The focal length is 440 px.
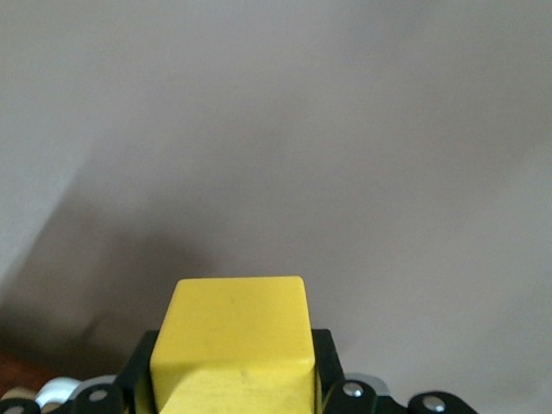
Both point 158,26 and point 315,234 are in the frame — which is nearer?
point 158,26

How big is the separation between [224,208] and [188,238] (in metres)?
0.048

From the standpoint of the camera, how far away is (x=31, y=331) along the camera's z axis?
17.68 inches

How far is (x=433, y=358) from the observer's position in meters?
0.529

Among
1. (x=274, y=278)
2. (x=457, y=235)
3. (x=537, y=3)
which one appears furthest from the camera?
(x=457, y=235)

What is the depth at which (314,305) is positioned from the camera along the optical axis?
47.7cm

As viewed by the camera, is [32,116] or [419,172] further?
[419,172]

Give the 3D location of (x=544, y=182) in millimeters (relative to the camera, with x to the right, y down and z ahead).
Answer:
(274, -26, 449)

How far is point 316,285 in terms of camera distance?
0.468 m

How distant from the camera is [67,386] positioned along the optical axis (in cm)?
32.2

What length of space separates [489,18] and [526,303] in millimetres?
320

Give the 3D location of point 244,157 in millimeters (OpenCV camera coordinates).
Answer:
(-29, -46, 403)

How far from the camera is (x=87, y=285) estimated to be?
43.5cm

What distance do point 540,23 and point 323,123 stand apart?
210mm

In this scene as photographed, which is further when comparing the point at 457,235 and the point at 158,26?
the point at 457,235

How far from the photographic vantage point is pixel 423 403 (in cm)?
10.9

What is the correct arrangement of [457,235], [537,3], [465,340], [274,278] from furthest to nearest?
[465,340]
[457,235]
[537,3]
[274,278]

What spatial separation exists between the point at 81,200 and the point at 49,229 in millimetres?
44

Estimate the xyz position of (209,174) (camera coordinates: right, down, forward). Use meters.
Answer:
(-0.062, -0.031, 0.406)

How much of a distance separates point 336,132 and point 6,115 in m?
0.288

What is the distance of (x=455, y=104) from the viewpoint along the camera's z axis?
16.01 inches

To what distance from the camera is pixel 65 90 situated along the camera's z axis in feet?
1.183

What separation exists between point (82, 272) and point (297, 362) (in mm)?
364
